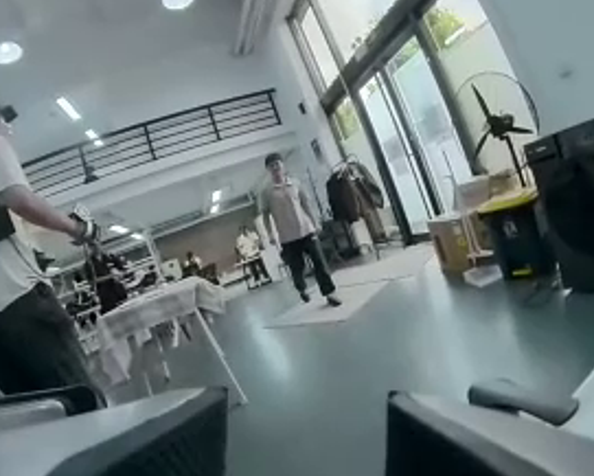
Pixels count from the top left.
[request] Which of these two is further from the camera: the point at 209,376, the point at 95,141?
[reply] the point at 95,141
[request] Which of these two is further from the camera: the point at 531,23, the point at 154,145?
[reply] the point at 154,145
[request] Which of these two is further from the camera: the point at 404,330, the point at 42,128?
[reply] the point at 42,128
